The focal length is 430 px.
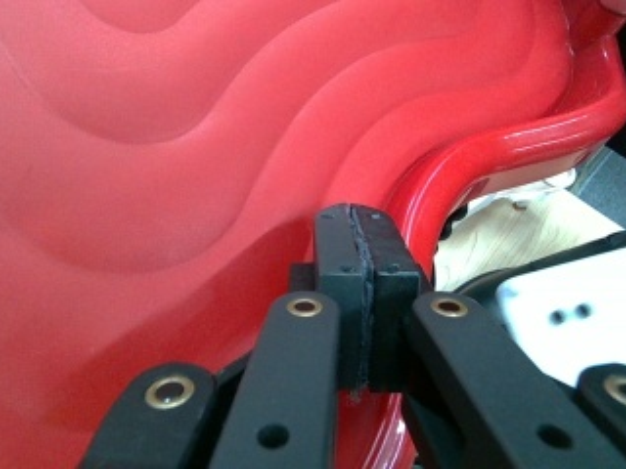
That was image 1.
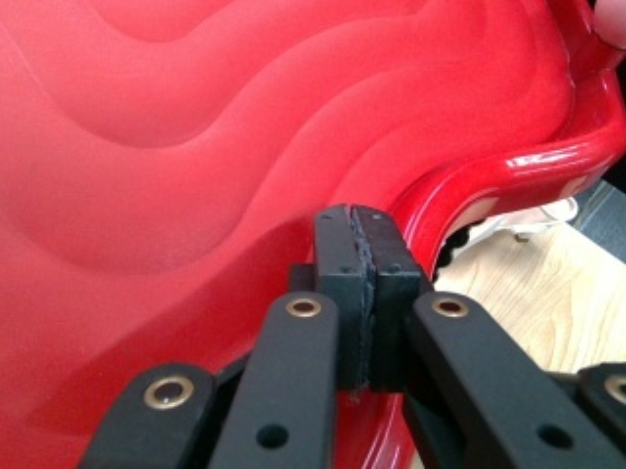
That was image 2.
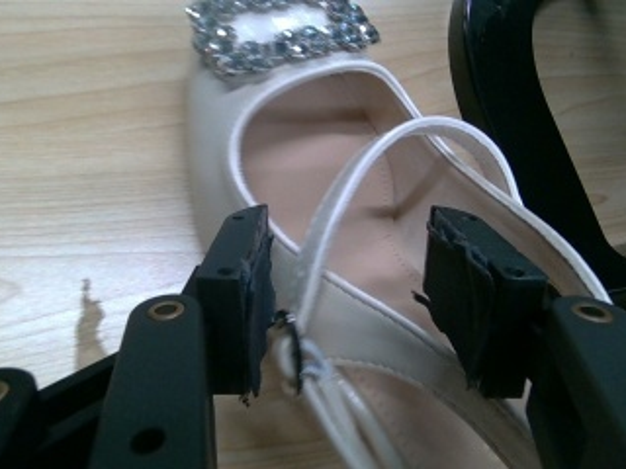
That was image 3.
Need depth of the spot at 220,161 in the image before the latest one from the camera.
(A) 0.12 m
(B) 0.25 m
A
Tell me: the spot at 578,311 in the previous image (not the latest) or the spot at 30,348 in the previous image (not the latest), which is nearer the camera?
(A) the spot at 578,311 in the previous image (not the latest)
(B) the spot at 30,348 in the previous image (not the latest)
B
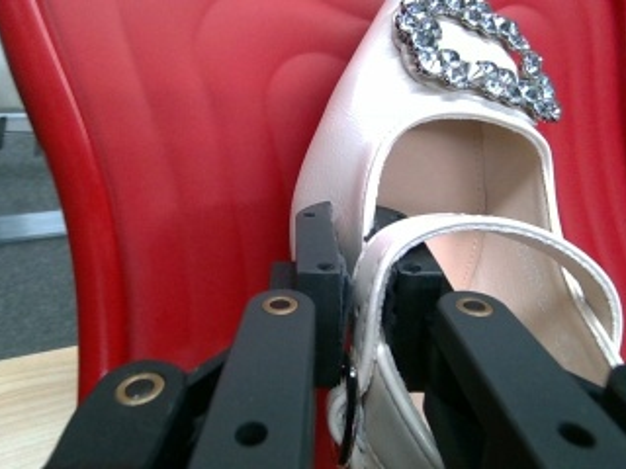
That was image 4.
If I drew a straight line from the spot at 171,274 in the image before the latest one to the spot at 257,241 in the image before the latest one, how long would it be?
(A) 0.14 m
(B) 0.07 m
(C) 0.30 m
B
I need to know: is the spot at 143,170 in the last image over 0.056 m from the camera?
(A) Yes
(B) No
A
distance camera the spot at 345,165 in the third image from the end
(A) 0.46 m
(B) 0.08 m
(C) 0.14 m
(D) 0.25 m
C
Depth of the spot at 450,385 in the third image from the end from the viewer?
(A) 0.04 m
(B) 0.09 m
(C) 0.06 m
C
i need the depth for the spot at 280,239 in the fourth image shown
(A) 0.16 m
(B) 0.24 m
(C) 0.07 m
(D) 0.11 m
A
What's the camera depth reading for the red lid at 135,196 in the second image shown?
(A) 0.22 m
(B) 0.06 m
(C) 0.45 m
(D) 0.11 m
D
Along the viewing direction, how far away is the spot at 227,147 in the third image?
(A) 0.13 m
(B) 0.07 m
A
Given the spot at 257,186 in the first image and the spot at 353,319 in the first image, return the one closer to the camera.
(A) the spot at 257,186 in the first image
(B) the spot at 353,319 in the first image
B
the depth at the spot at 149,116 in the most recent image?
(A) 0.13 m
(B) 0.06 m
A
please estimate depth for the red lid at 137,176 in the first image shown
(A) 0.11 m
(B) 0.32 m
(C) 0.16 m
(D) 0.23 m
A
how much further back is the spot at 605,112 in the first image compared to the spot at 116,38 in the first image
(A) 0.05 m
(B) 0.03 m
A
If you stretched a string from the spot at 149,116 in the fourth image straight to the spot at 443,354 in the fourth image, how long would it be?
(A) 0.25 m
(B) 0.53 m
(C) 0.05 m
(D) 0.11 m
D
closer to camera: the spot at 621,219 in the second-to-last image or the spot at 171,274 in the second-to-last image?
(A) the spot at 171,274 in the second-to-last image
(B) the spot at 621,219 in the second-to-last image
A
